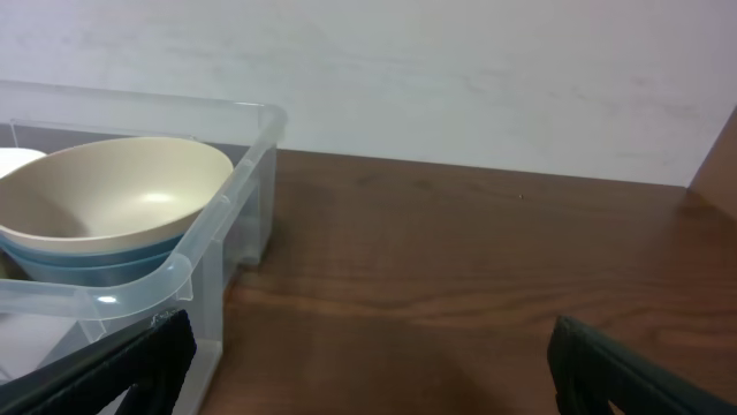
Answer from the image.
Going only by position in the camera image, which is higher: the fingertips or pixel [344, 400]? the fingertips
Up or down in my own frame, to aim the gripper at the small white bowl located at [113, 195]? down
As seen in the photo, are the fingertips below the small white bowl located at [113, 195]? yes
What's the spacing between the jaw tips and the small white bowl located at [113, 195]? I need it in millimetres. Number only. 352
